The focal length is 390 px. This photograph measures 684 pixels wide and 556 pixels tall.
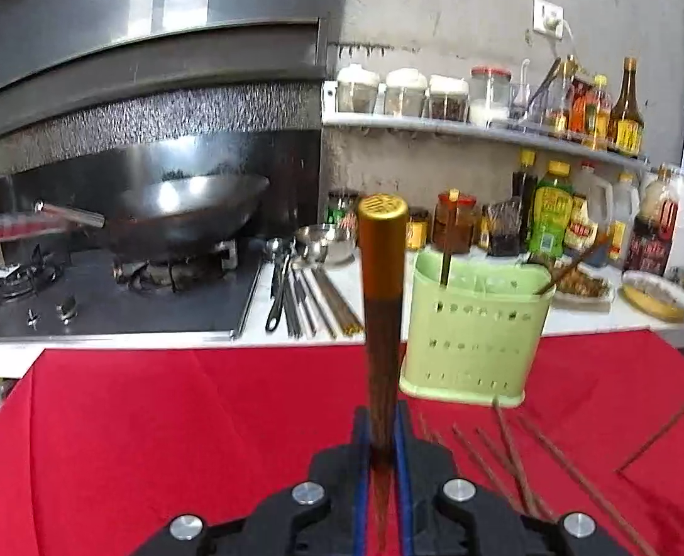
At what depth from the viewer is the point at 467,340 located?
0.36m

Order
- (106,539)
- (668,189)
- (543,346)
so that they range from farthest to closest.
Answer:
(668,189) → (543,346) → (106,539)

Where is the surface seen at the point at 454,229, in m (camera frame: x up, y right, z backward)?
(0.110, 0.243, -0.820)

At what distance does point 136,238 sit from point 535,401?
0.57m

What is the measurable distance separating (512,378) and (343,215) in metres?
0.53

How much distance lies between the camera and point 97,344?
465mm

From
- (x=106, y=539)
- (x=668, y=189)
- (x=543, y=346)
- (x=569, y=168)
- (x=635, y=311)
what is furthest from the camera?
(x=569, y=168)

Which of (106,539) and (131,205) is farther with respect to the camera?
(131,205)

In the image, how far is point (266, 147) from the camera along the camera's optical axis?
2.636 ft

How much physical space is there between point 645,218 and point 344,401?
84.1 cm

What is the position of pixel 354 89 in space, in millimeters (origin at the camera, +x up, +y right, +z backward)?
(361, 17, -680)

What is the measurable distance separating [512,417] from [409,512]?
13.67 inches

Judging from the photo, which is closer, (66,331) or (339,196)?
(66,331)

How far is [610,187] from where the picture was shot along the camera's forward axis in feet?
2.54

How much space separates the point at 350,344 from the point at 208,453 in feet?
0.76

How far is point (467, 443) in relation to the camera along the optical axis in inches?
12.77

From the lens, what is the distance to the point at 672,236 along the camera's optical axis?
2.293ft

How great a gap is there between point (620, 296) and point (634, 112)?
1.546ft

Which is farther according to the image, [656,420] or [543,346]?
[543,346]

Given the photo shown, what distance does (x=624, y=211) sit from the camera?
79.5 cm

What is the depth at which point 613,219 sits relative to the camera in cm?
81.0

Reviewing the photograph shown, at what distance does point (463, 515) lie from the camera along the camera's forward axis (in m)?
0.07

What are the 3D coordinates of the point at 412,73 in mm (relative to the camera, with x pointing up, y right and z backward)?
(399, 126, -666)
